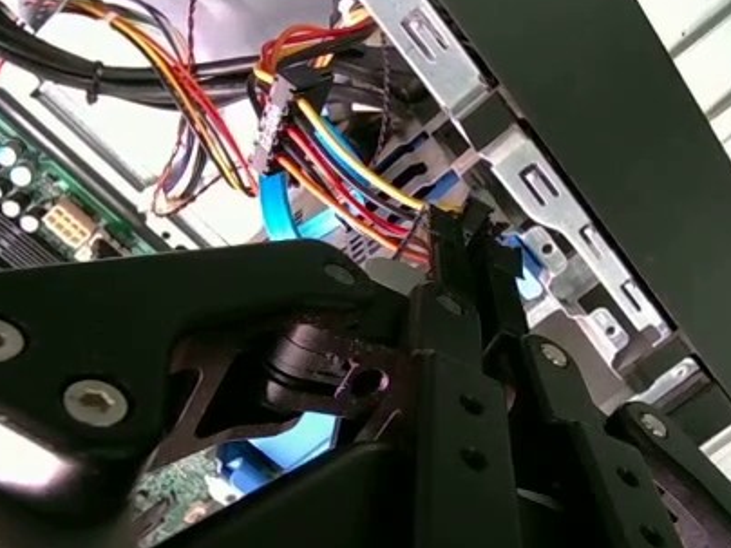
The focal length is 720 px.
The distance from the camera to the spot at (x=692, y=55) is 34 cm.
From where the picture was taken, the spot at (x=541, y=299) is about 21 cm away.
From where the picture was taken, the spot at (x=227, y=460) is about 22 cm away.
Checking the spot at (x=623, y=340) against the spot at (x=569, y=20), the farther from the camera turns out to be the spot at (x=623, y=340).
